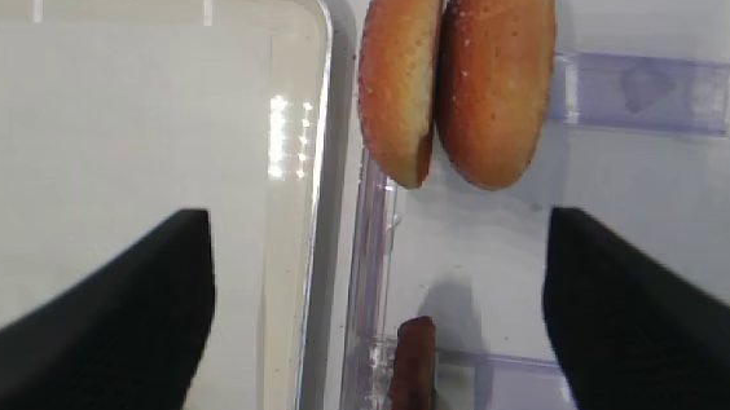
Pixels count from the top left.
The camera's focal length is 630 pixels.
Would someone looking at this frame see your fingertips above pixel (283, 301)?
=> Yes.
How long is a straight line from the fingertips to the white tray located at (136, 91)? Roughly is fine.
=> About 23 cm.
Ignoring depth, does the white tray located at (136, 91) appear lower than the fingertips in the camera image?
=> No.
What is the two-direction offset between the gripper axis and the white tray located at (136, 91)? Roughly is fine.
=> 12 cm left, 4 cm down.
